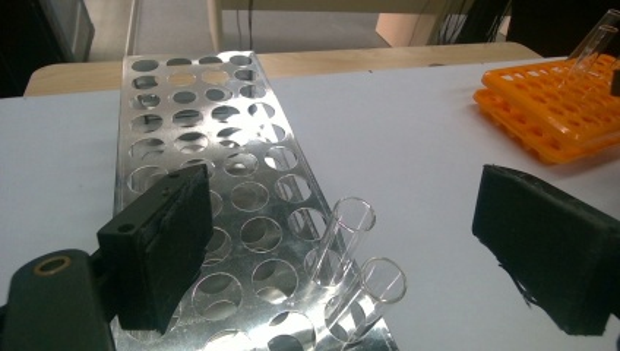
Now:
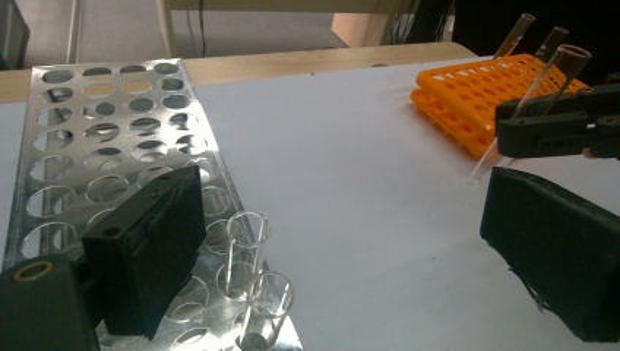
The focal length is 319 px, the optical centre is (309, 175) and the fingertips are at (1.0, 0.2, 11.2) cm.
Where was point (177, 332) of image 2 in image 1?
[272, 312]
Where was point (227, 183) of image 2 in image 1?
[307, 172]
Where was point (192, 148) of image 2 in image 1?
[270, 136]
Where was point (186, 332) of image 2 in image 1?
[279, 313]
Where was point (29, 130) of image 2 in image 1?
[125, 114]
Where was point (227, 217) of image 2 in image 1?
[309, 205]
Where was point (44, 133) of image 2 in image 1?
[137, 117]
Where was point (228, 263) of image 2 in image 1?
[322, 249]
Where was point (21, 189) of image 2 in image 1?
[122, 167]
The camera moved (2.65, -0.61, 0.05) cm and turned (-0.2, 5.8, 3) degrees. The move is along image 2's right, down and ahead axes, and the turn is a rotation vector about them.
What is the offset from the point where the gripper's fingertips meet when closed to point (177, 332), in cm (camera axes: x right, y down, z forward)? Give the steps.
Match in image 1: (272, 312)
Lens distortion: small
Without the rotation = (272, 312) rotated by (0.2, -5.8, -3) degrees = (246, 315)
Parallax in x = 246 - 177 = 69 px
Pixels from centre = 246 - 309 = -63 px
Depth = (focal length * move right - pixels from centre * move ahead) / parallax = (319 * 2.65 - (-63) * 0.05) / 69 = (845.35 - (-3.15)) / 69 = 848.5 / 69 = 12.3 cm
Right of the camera = (x - centre x) * depth / focal length = (177 - 309) * 12.3 / 319 = -5.1 cm
Down from the camera = (y - centre y) * depth / focal length = (332 - 175) * 12.3 / 319 = 6.1 cm
From the fingertips = (right, down, depth) - fingertips = (-5.1, 6.1, 12.3) - (1.0, 0.2, 11.2) = (-6.1, 5.9, 1.1) cm
If I closed now, would that point be between the fingertips? no
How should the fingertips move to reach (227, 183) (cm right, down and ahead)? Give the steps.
Match in image 1: (307, 172)
Lens distortion: small
Without the rotation = (307, 172) rotated by (0.2, -5.8, -3) degrees = (274, 172)
Parallax in x = 274 - 227 = 47 px
Pixels from centre = 274 - 309 = -35 px
Depth = (focal length * move right - pixels from centre * move ahead) / parallax = (319 * 2.65 - (-35) * 0.05) / 47 = (845.35 - (-1.75)) / 47 = 847.1 / 47 = 18.0 cm
Right of the camera = (x - centre x) * depth / focal length = (227 - 309) * 18.0 / 319 = -4.6 cm
Down from the camera = (y - centre y) * depth / focal length = (183 - 175) * 18.0 / 319 = 0.5 cm
From the fingertips = (right, down, depth) - fingertips = (-4.6, 0.5, 18.0) - (1.0, 0.2, 11.2) = (-5.6, 0.3, 6.8) cm
If I closed now, would that point be between the fingertips? no
